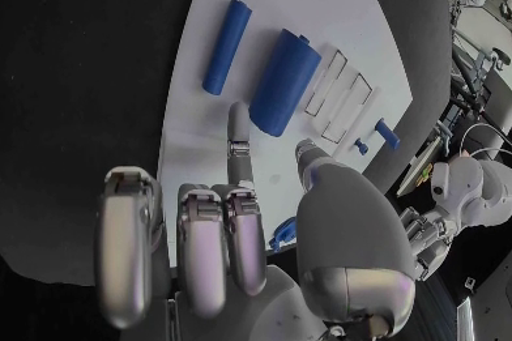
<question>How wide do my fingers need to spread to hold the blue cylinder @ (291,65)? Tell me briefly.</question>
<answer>Best guess: 0.029 m.</answer>
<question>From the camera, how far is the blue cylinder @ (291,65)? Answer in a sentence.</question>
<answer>It's 0.107 m away.</answer>
